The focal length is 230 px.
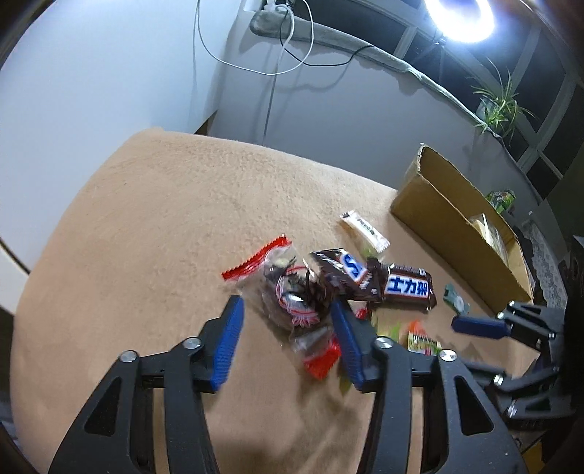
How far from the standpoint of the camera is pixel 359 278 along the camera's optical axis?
11.6cm

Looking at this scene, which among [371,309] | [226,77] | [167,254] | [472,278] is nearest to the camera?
[167,254]

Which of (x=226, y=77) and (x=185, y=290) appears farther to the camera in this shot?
(x=226, y=77)

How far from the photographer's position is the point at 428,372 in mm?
61

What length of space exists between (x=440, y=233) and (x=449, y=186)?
166 mm

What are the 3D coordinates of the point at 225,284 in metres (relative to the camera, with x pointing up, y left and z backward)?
(-0.028, 0.042, -0.142)

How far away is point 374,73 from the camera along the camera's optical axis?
443 millimetres

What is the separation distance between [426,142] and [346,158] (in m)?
0.28

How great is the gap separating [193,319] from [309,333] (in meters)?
0.07

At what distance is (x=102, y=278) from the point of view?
0.11m

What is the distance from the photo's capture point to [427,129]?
21.34 inches

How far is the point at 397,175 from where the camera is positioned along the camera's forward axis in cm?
69.9

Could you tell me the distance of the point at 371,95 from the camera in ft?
1.63

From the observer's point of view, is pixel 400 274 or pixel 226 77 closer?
pixel 400 274

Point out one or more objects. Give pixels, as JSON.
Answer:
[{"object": "clear bag", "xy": [288, 291]}]

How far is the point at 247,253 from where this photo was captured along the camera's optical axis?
0.525 ft

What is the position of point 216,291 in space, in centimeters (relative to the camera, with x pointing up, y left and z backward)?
(-3.2, 4.6, -13.7)

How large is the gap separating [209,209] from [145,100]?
20.8cm
